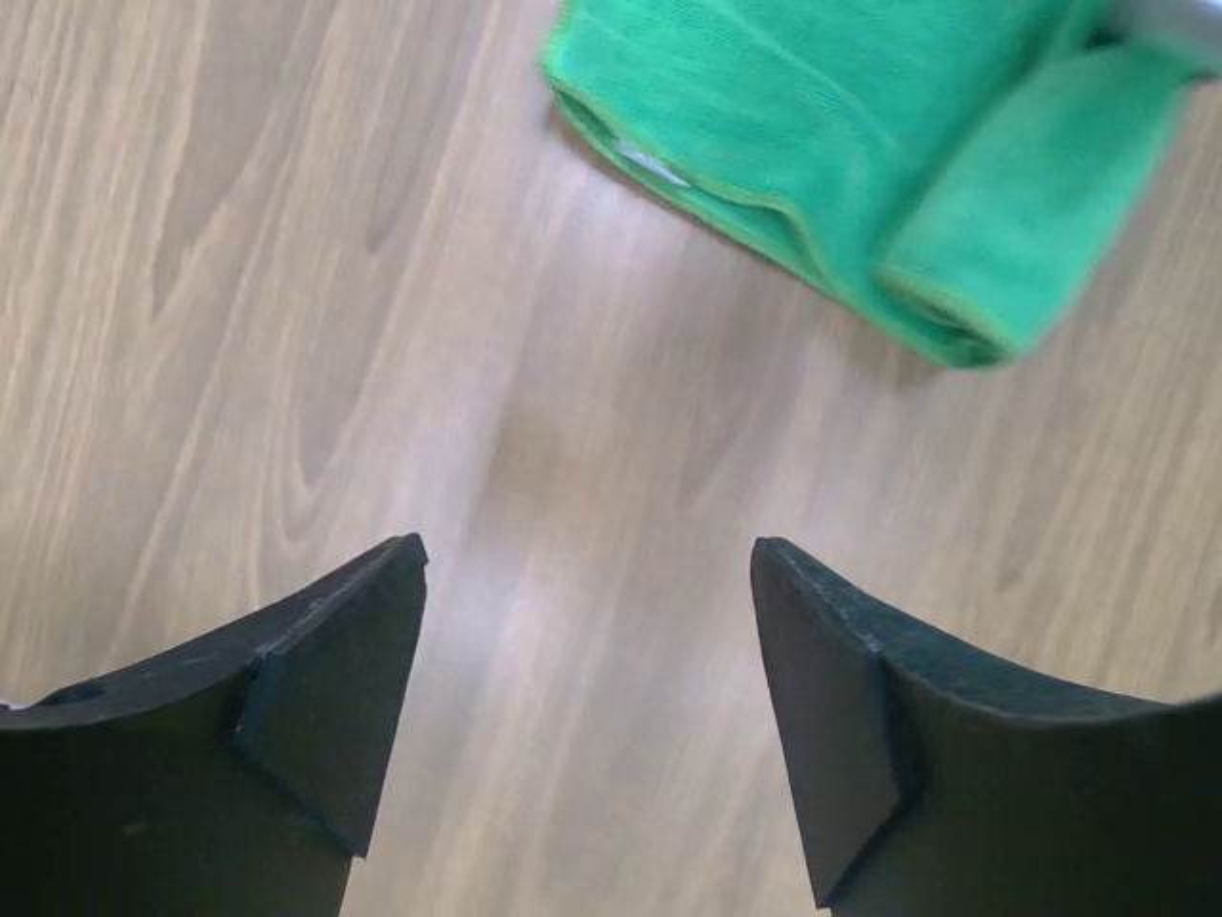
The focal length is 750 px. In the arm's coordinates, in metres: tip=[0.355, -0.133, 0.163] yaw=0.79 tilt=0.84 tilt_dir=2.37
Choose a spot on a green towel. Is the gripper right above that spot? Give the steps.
Green towel: at (940, 161)
Going straight down, the gripper lands at: (607, 492)
Offset right in the picture ≈ 0.130 m
Offset up in the picture ≈ 0.127 m
Picture right, in the arm's axes = (cos(yaw), sin(yaw)) = (cos(0.79), sin(0.79)) = (0.704, 0.710)
Picture up, in the arm's axes = (-sin(yaw), cos(yaw)) = (-0.710, 0.704)
Move = offset right × picture right + offset up × picture up = 0.130 × (0.704, 0.710) + 0.127 × (-0.710, 0.704) = (0.001, 0.182) m
Target = tip + move = (0.355, -0.133) + (0.001, 0.182) = (0.356, 0.049) m
Length of the move = √(0.001² + 0.182²) = 0.182 m
Lined up (within 0.02 m)? 0.182 ≥ 0.02, so no
